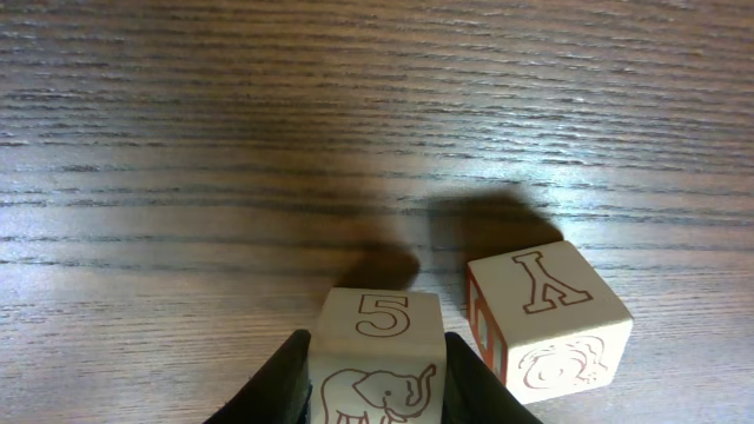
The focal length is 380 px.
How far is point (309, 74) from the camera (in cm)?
7.7
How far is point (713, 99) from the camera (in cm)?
9.4
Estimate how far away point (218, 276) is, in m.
0.103
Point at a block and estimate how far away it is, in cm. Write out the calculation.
Location: (550, 322)
Opposite edges: (475, 338), (622, 304)
Size in pixels = √((622 − 475)² + (338 − 304)²) = 151 px
Physical size ≈ 3.7 cm
Depth = focal length × physical size / size in pixels = 380 × 3.7 / 151 = 9.3 cm
